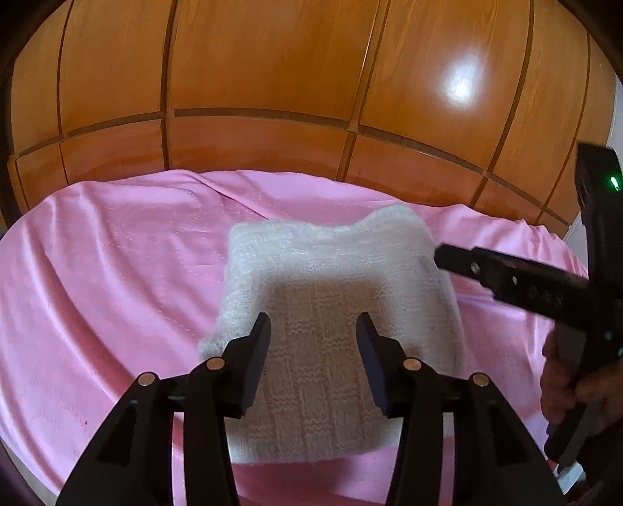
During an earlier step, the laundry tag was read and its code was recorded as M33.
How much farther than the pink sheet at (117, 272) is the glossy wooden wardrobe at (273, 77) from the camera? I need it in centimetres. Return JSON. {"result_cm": 11.6}
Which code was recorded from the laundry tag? The code recorded from the laundry tag was M33.
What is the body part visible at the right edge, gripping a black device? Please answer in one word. Hand
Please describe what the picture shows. A pale knitted cloth lies on a pink sheet before a glossy wooden panelled surface, with black gripper jaws in the foreground and a hand holding another black device at the right.
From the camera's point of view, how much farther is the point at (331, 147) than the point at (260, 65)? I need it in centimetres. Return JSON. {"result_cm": 12.9}
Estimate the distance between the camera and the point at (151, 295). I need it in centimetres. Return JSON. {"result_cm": 23.5}
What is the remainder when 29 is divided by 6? The remainder is 5.
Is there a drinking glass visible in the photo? No, there is no drinking glass visible in the photo.
